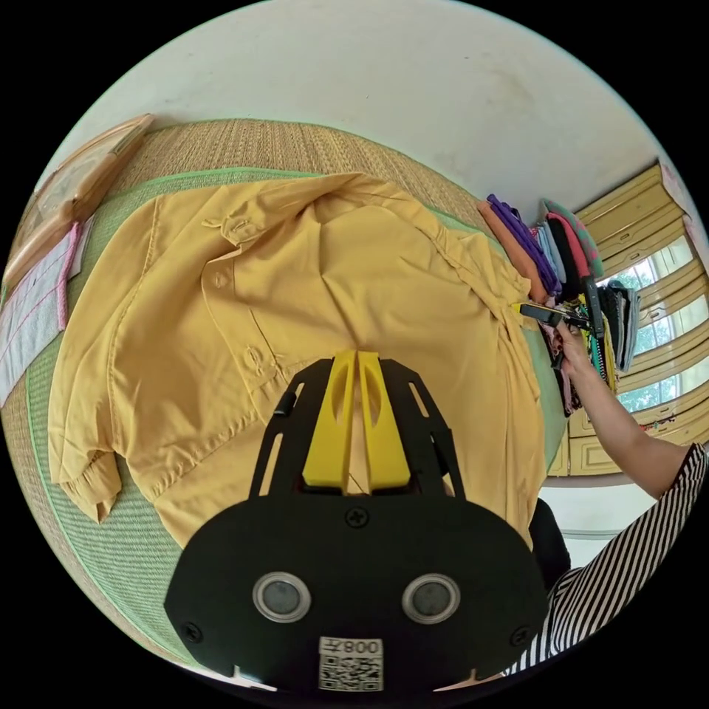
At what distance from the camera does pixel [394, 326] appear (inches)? 9.5 inches
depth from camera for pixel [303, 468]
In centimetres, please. 6.4 centimetres
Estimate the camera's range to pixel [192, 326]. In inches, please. 5.6 inches
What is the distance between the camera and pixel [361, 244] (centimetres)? 24.1 centimetres
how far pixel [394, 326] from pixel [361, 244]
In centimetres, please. 11.4 centimetres
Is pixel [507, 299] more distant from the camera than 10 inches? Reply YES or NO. YES
